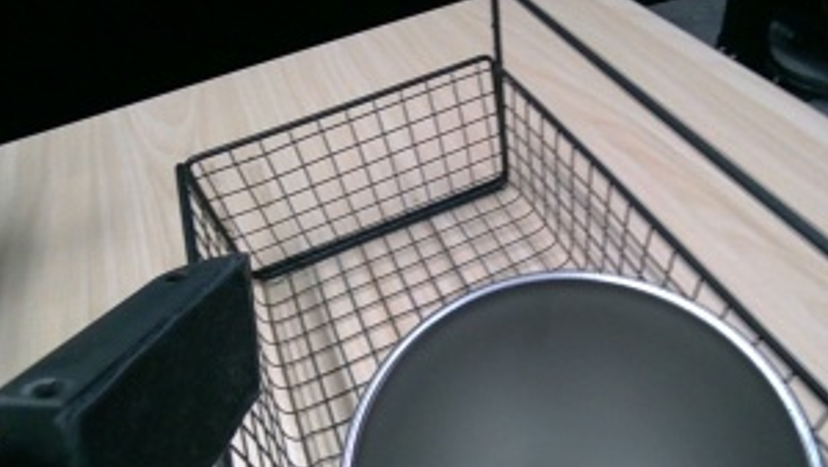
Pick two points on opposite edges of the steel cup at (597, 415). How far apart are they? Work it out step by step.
Real span: about 8.3 cm
Endpoints: (357, 415), (801, 415)
Apparent span = 801 - 357 = 444 px
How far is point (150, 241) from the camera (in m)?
0.329
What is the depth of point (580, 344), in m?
0.153
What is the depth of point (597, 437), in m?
0.179
